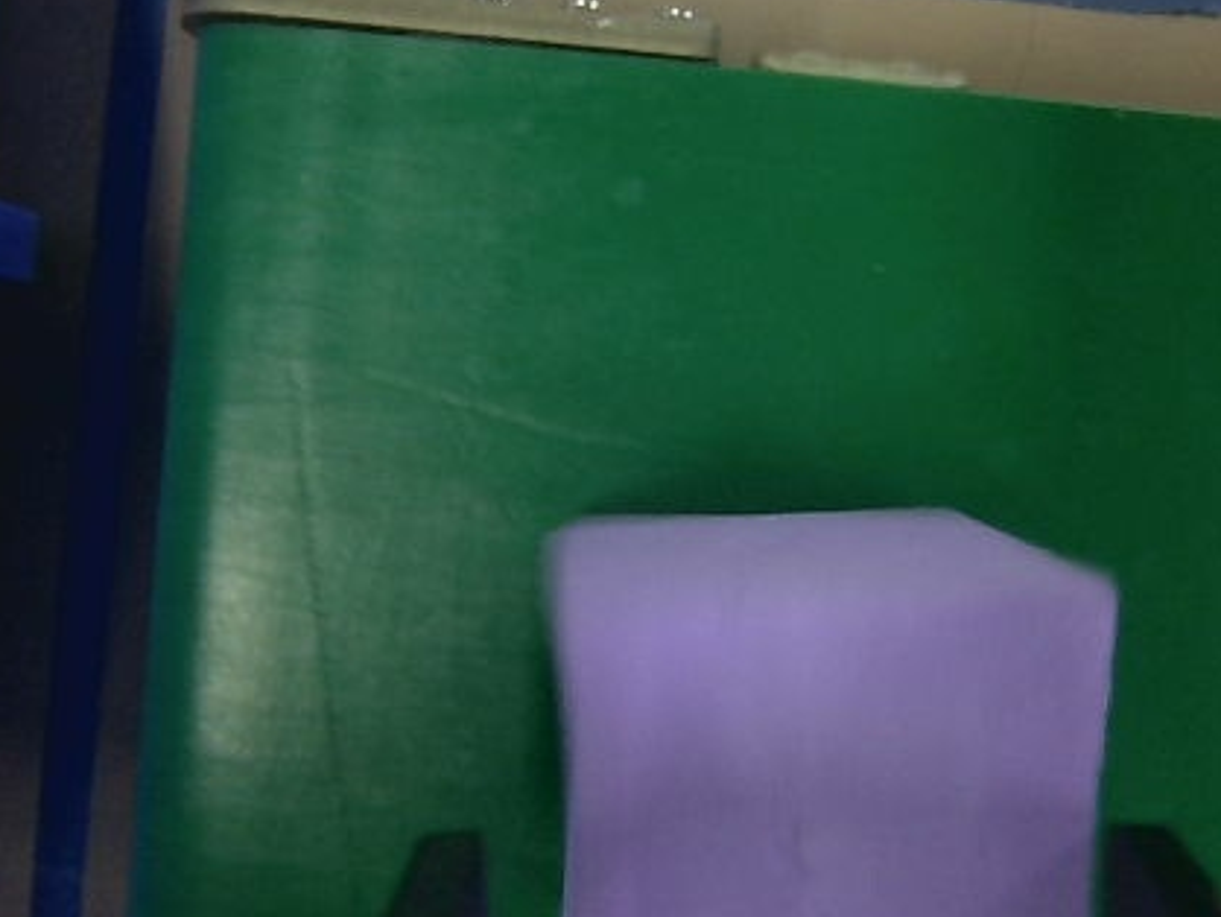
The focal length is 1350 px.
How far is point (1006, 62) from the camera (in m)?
0.273
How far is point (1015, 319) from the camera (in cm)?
21.3
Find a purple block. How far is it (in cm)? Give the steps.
Pixel: (833, 716)
Edge pixels: (572, 806), (1095, 809)
Apparent size = √((1095 − 572)² + (809 − 806)²) = 523 px
Physical size ≈ 6.2 cm
Depth = focal length × physical size / apparent size = 1350 × 6.2 / 523 = 16.0 cm
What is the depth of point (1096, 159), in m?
0.213
